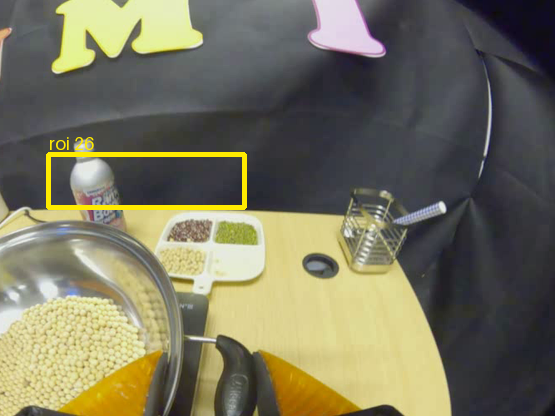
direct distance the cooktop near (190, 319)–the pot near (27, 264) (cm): 19.2
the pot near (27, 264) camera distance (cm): 18.2
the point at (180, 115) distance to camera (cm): 52.0
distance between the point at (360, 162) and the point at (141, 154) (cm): 50.5
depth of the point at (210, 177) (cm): 59.9
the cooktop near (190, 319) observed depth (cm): 23.0
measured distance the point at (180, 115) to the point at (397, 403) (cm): 65.2
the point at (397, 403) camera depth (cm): 18.7
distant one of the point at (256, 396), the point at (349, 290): point at (349, 290)
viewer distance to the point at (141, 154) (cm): 54.8
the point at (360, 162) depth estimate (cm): 60.7
